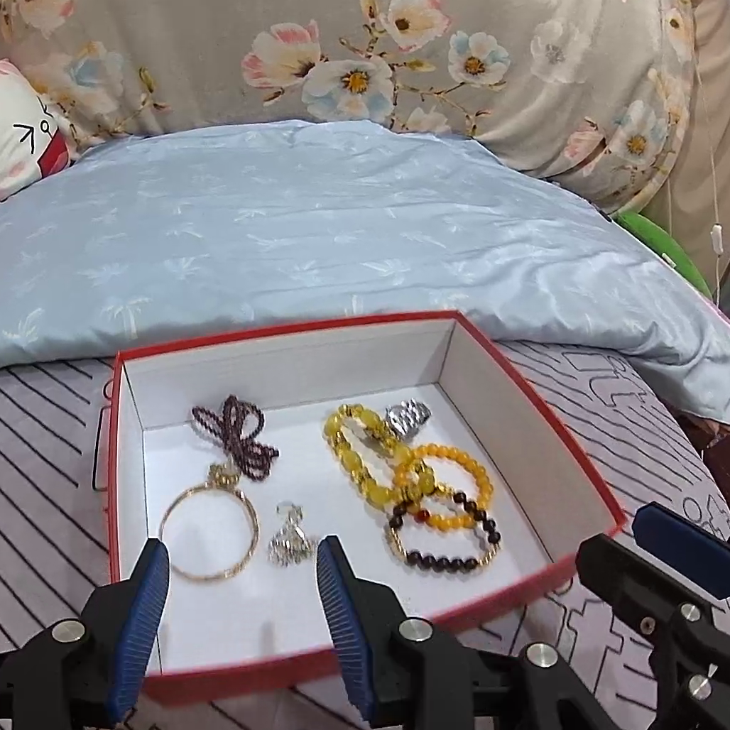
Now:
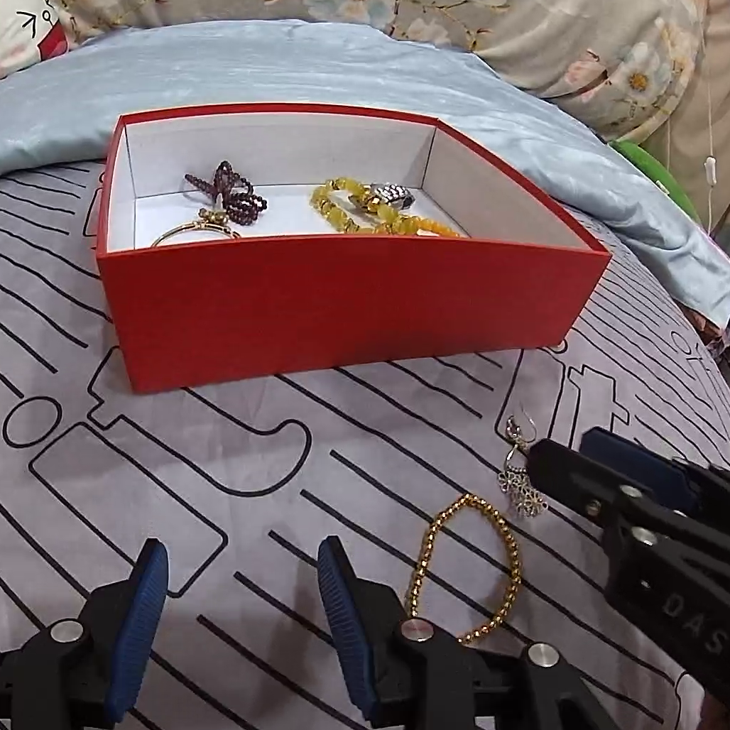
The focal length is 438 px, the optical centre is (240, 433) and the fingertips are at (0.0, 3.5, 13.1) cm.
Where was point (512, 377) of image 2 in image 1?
[517, 625]
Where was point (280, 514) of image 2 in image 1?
out of view
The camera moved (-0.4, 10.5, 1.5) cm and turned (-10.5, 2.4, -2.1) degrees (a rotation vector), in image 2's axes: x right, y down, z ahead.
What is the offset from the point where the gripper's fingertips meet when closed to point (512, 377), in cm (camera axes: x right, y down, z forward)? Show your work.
Same point in image 1: (517, 625)
Lens distortion: too large to triangulate
Estimated depth ≈ 17.9 cm
Right of the camera ≈ 13.0 cm
Down from the camera ≈ -2.7 cm
Offset = (right, down, depth) − fingertips = (13.0, -2.7, 17.9) − (0.0, 3.5, 13.1) = (13.0, -6.2, 4.8) cm
Between the fingers? no
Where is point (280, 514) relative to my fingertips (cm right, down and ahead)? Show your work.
Same point in image 1: out of view, so can't triangulate
Estimated depth ≈ 14.4 cm
Right of the camera = (x − centre x) × depth ÷ focal length = (280 − 240) × 14.4 ÷ 438 = 1.3 cm
Down from the camera = (y − centre y) × depth ÷ focal length = (514 − 433) × 14.4 ÷ 438 = 2.7 cm
Offset = (right, down, depth) − fingertips = (1.3, 2.7, 14.4) − (0.0, 3.5, 13.1) = (1.3, -0.8, 1.3) cm
Between the fingers? maybe
